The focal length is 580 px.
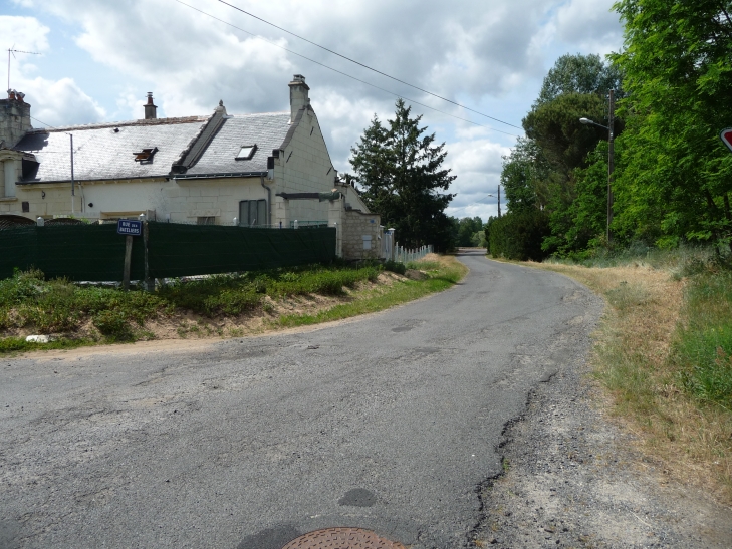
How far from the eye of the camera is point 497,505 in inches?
158

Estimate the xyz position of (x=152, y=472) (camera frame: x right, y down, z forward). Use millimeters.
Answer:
(-1666, 1540, 4494)

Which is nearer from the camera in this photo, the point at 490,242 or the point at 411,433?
the point at 411,433

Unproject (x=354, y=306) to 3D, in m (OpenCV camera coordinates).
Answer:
(-0.29, 0.85, 15.21)

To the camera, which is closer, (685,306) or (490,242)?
(685,306)

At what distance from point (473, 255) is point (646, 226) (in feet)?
137

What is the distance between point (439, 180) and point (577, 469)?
51843 mm

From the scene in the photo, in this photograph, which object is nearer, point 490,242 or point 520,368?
point 520,368

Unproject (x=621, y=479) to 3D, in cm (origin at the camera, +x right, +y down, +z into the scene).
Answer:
(195, 156, 440)

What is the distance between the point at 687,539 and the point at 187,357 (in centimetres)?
738

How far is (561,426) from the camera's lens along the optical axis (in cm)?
565

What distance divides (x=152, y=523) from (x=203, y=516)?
319 mm

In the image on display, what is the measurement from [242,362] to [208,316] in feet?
13.3

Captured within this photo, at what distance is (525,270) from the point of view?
3106cm

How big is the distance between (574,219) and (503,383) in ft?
121

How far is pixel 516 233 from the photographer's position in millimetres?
49239

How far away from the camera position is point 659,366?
7.35 metres

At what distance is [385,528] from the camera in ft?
12.1

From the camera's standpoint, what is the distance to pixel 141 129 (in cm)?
2626

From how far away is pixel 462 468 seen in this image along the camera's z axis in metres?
4.59

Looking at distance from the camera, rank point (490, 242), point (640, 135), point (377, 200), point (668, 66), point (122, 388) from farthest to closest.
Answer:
point (490, 242) > point (377, 200) > point (640, 135) > point (668, 66) > point (122, 388)

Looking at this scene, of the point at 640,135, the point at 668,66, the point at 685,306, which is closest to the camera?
the point at 685,306

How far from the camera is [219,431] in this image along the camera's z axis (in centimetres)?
541
